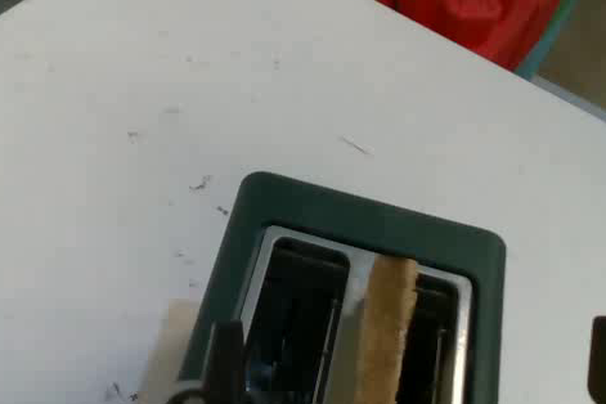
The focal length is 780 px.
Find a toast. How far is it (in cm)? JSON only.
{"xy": [386, 353], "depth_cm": 24.8}
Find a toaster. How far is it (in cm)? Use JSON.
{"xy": [368, 220], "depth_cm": 34.1}
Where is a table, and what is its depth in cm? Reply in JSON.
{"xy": [119, 90], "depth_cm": 60.0}
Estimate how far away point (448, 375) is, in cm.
31.2
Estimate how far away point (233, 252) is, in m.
0.327
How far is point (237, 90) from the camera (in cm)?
61.8
